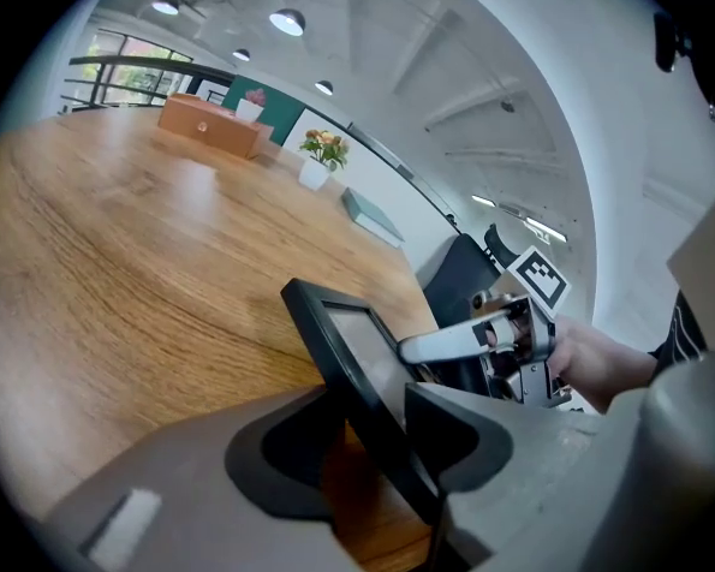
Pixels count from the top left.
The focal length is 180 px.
Which of these is closer to the viewer: the spot at <484, 311> or the spot at <522, 298>?

the spot at <522, 298>

hey which is further back, the spot at <315, 227> or the spot at <446, 305>

the spot at <446, 305>

Which is further off, the spot at <355, 142> or the spot at <279, 323>?

the spot at <355, 142>

